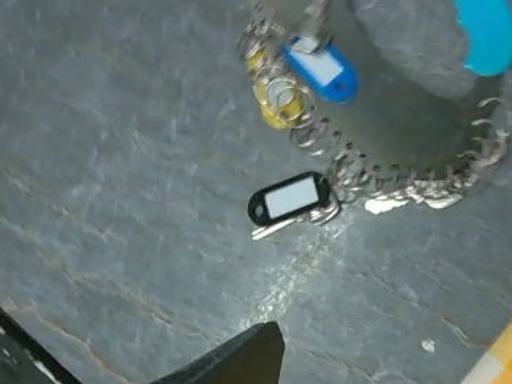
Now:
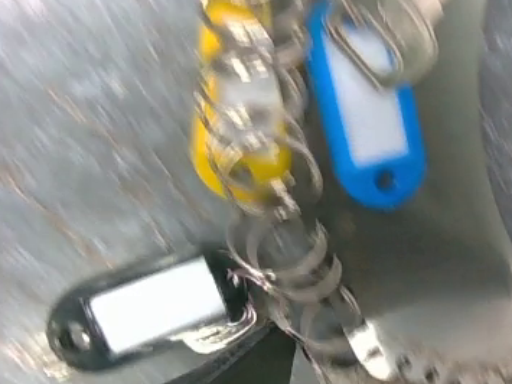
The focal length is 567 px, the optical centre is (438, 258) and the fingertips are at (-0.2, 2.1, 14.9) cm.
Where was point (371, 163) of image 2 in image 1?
[329, 83]
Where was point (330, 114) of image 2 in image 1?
[301, 71]
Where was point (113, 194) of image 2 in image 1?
[244, 147]
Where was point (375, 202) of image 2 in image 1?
[340, 98]
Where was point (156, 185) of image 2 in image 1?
[257, 136]
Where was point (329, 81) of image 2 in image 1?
[294, 60]
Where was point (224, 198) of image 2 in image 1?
[282, 128]
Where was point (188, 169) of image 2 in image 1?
[265, 124]
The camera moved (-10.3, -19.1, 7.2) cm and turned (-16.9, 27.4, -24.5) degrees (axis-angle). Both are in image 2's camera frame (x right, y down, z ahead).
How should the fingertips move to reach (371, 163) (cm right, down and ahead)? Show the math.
Match in image 1: (329, 83)
Lens distortion: small
Corrected for the turn = (329, 83) rotated by (16.9, -27.4, 24.5) degrees = (121, -310)
Disparity in y = -310 - 163 = -473 px
Pixels from centre = -310 - 258 = -568 px
Depth = (focal length * move down - pixels from centre * move ahead) / disparity = (567 * (-19.1) - (-568) * 7.2) / (-473) = (-10829.7 - (-4089.6)) / (-473) = -6740.1 / (-473) = 14.2 cm
Right of the camera = (x - centre x) * depth / focal length = (371 - 438) * 14.2 / 567 = -1.7 cm
Down from the camera = (y - centre y) * depth / focal length = (163 - 258) * 14.2 / 567 = -2.4 cm
Offset = (right, down, depth) - fingertips = (-1.7, -2.4, 14.2) - (-0.2, 2.1, 14.9) = (-1.5, -4.5, -0.7) cm
Between the fingers? no
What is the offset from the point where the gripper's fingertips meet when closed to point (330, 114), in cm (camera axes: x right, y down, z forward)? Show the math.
Match in image 1: (301, 71)
Lens distortion: small
Corrected for the turn = (301, 71) rotated by (16.9, -27.4, 24.5) degrees = (82, -363)
Disparity in y = -363 - 114 = -477 px
Pixels from centre = -363 - 258 = -621 px
Depth = (focal length * move down - pixels from centre * move ahead) / disparity = (567 * (-19.1) - (-621) * 7.2) / (-477) = (-10829.7 - (-4471.2)) / (-477) = -6358.5 / (-477) = 13.3 cm
Right of the camera = (x - centre x) * depth / focal length = (330 - 438) * 13.3 / 567 = -2.5 cm
Down from the camera = (y - centre y) * depth / focal length = (114 - 258) * 13.3 / 567 = -3.4 cm
Offset = (right, down, depth) - fingertips = (-2.5, -3.4, 13.3) - (-0.2, 2.1, 14.9) = (-2.3, -5.5, -1.6) cm
Between the fingers? no
